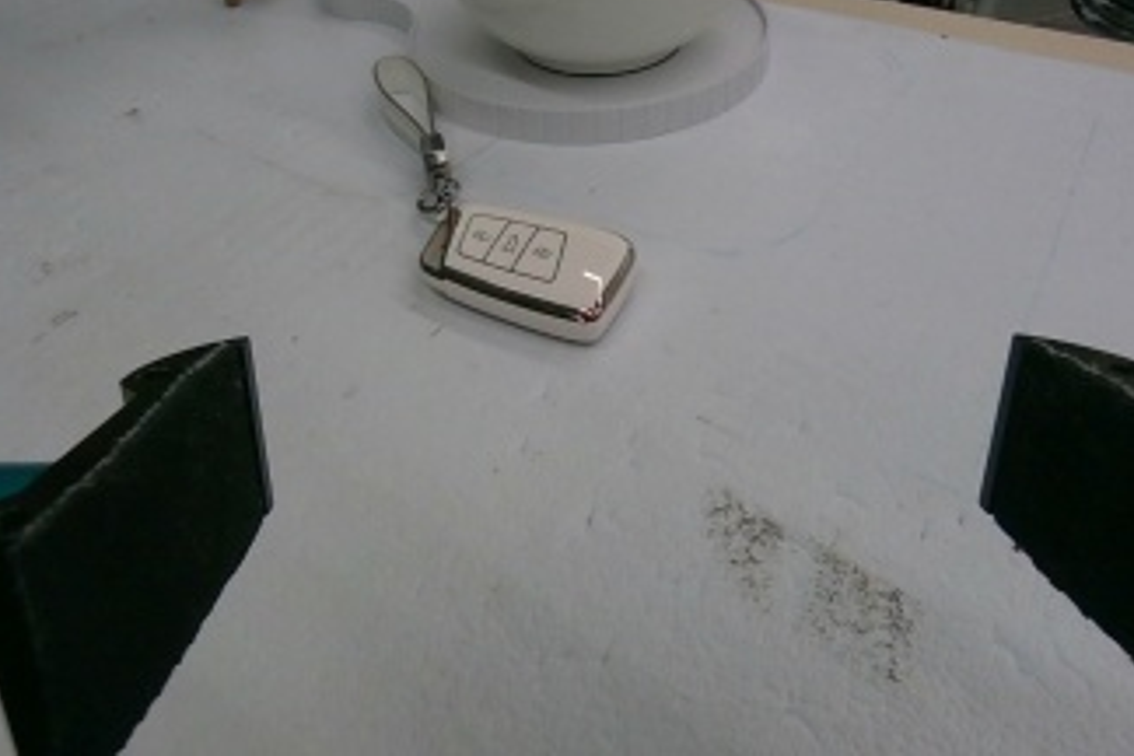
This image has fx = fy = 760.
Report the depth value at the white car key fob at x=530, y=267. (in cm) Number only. 22.6
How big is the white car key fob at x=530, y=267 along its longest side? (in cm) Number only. 6.5
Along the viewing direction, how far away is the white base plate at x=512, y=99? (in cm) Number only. 30.8
